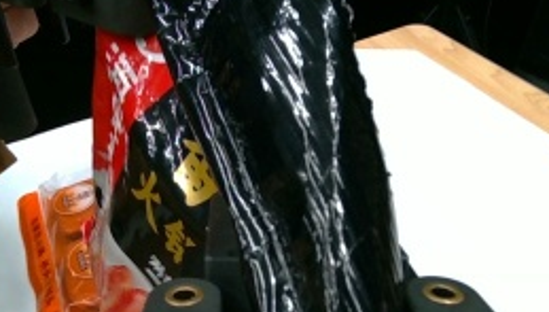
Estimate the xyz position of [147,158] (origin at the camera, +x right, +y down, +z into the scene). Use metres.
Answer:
(-0.039, 0.001, 0.138)

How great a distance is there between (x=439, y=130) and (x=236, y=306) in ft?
1.343

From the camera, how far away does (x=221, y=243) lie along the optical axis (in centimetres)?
8.3

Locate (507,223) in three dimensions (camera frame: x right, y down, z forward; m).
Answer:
(0.178, 0.053, 0.360)

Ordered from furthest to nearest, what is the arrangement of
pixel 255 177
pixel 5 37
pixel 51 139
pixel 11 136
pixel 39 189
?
pixel 51 139 > pixel 39 189 > pixel 11 136 > pixel 5 37 > pixel 255 177

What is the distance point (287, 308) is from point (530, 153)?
41.3cm

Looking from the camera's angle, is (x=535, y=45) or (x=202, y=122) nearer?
(x=202, y=122)

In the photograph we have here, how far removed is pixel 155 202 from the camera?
0.138 metres

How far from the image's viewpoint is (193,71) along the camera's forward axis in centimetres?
8.9

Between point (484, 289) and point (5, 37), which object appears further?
point (484, 289)

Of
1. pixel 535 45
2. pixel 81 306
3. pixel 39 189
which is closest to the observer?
pixel 81 306

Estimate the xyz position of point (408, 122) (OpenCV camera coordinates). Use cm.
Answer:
(12.9, -3.2, 46.0)

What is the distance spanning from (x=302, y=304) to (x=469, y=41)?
160.6 centimetres

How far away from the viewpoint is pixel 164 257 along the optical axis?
14.0 centimetres

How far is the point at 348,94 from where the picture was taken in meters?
0.077

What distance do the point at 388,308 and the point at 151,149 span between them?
91 mm

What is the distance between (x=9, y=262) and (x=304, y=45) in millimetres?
361

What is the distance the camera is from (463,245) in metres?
0.347

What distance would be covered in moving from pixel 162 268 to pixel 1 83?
0.452 ft

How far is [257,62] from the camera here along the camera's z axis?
0.079 meters

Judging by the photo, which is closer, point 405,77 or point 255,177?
point 255,177

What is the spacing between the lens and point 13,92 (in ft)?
0.720

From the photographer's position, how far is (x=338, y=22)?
8.0cm
